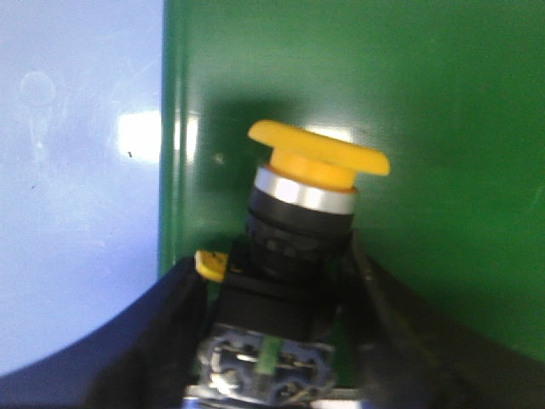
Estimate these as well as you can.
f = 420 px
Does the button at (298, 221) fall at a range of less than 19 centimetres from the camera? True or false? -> True.
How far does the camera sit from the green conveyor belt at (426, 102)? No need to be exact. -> 14 centimetres or so.
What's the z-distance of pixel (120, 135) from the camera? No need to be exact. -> I'd estimate 20 centimetres.
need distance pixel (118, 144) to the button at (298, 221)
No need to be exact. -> About 13 centimetres.
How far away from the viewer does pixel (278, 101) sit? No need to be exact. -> It's roughly 14 centimetres from the lens.
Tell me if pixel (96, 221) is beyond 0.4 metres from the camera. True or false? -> False.
